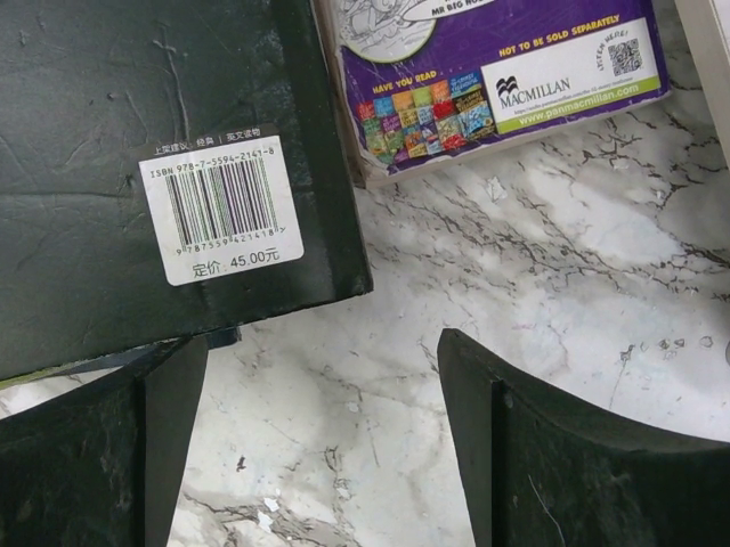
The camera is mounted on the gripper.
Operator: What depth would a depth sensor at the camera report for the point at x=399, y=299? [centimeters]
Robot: Approximately 23.6 centimetres.
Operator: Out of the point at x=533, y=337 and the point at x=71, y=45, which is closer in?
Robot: The nearer one is the point at x=71, y=45.
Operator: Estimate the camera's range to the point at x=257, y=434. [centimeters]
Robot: It's about 24.6 centimetres away.
